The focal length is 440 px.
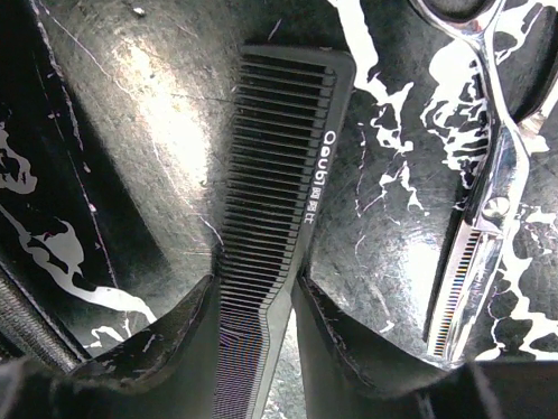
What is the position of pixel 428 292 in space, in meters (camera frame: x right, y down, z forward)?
(0.052, 0.029, 0.153)

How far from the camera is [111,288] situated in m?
0.158

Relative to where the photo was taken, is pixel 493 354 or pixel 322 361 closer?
pixel 322 361

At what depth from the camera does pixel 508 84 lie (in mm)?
112

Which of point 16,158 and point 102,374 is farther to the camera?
point 16,158

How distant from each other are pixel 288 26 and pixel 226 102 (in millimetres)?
25

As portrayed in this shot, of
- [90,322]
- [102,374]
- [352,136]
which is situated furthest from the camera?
[90,322]

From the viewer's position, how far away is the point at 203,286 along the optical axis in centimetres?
13.3

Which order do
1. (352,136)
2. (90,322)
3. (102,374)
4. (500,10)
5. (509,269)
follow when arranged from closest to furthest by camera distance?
(102,374), (500,10), (352,136), (509,269), (90,322)

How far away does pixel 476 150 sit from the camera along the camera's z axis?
123mm

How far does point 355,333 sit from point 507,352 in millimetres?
107

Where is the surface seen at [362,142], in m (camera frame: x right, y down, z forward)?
(0.023, -0.018, 0.122)

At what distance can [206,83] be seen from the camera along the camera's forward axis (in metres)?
0.115

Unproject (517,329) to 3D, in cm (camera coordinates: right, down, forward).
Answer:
(8.7, 4.4, 16.1)

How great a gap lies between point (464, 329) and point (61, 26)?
0.511 ft

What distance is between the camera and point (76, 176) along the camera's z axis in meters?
0.132

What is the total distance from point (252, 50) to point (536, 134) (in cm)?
7.6

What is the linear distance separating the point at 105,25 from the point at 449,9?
0.082m

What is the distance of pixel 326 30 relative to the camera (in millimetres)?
107

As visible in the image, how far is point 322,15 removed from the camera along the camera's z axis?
105 mm

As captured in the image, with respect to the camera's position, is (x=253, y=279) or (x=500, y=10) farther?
(x=253, y=279)

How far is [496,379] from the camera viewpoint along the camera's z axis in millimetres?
33

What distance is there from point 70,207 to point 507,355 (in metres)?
0.169
